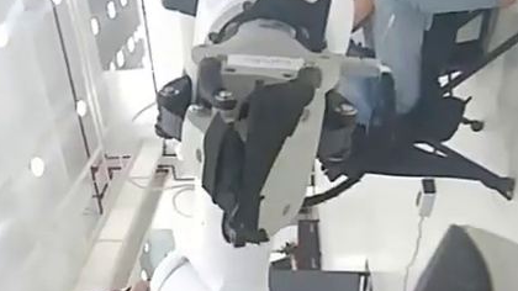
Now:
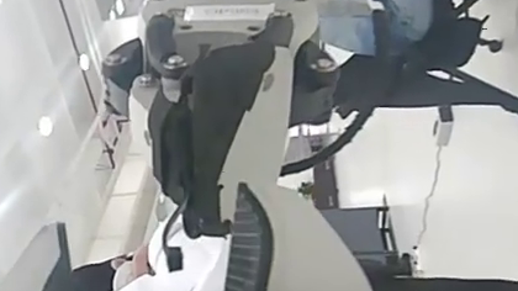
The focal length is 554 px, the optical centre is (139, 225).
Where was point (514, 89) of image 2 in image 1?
[494, 167]
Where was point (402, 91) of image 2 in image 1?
[389, 160]
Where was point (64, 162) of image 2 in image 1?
[53, 203]
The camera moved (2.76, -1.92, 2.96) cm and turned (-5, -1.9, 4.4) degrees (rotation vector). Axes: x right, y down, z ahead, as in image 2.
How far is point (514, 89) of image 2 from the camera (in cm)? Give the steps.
Same point in image 1: (494, 167)
Lens distortion: small
Without the rotation = (494, 167) rotated by (5, 1.9, -4.4) degrees = (519, 87)
Parallax in x = 519 − 514 = 5 px, too small to triangulate
Depth by eye ≈ 233.6 cm
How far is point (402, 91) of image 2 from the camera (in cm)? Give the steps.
Same point in image 1: (389, 160)
Lens distortion: small
Without the rotation = (389, 160) rotated by (5, 1.9, -4.4) degrees = (408, 89)
Parallax in x = 408 − 402 = 6 px, too small to triangulate
Depth by eye ≈ 225.8 cm
